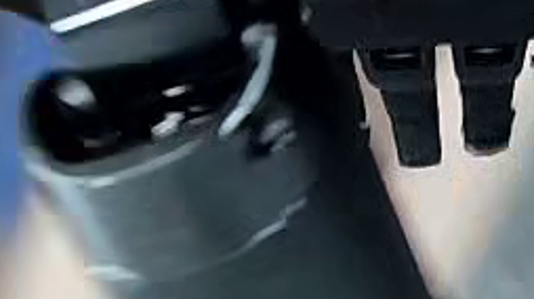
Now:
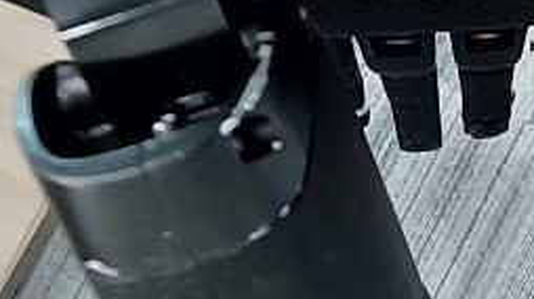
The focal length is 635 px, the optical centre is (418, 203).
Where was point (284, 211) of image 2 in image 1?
on the gripper
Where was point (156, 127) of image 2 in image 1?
on the gripper
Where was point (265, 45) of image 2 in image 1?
on the gripper
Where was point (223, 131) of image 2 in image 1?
on the gripper
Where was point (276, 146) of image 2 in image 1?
on the gripper
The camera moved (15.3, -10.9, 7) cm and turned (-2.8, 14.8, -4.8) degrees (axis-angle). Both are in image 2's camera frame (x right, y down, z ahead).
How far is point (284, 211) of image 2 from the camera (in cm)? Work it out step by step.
Same point in image 1: it moves with the camera, so can't triangulate
Estimated depth ≈ 6.0 cm
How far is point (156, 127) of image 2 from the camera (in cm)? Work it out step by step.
Same point in image 1: it moves with the camera, so can't triangulate
Estimated depth ≈ 6.5 cm
